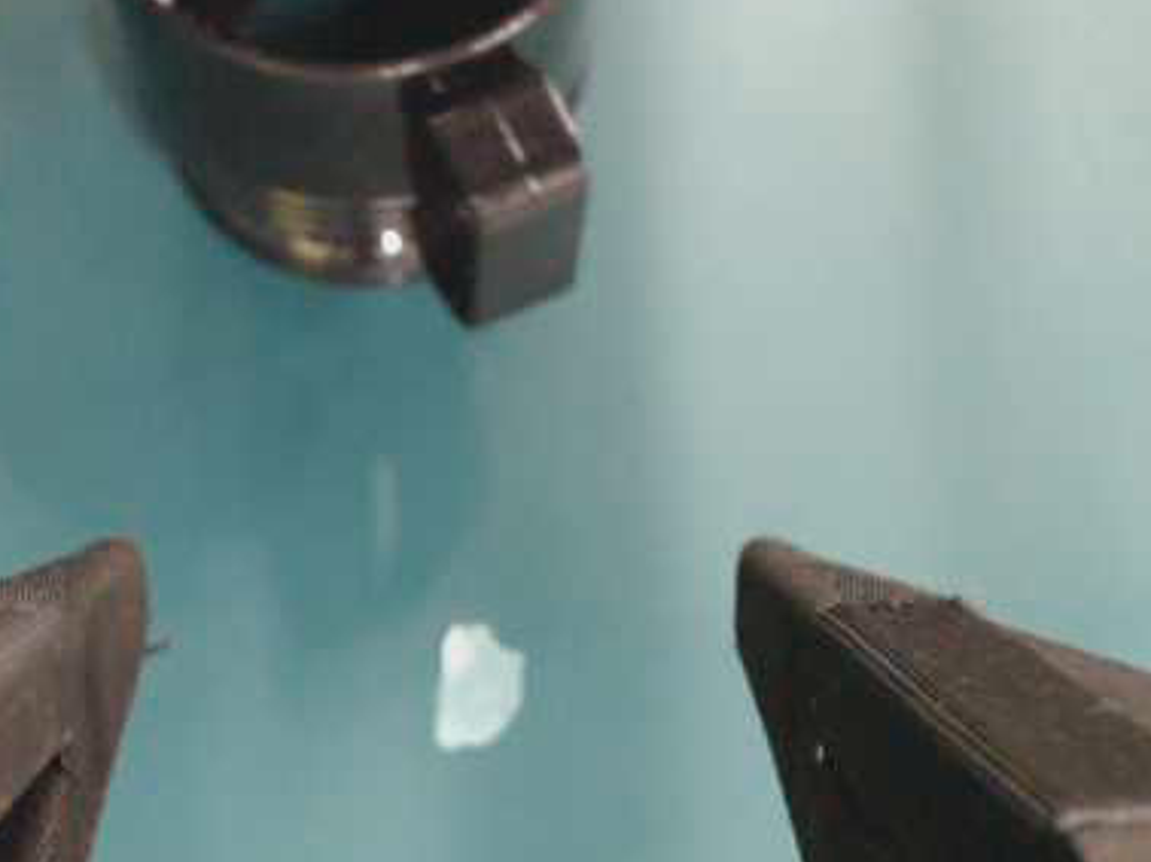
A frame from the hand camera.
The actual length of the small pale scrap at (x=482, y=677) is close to 1.8 centimeters.
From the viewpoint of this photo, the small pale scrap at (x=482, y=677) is 28.2 centimeters away.
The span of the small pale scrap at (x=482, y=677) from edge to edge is 1.2 centimeters.
